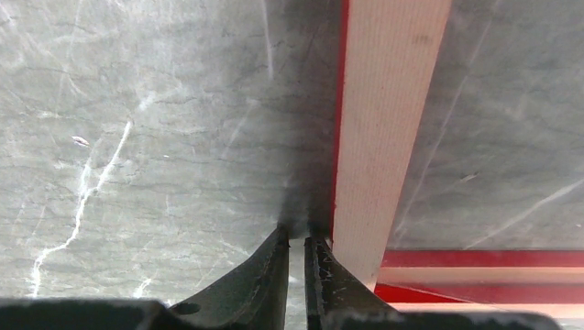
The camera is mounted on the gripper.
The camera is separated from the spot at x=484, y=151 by 11.2 cm.
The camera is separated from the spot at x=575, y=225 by 13.7 cm.
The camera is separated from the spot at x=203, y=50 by 9.2 cm.
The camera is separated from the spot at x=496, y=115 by 10.2 cm.
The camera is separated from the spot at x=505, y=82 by 9.4 cm.
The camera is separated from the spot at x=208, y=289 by 8.7 cm.
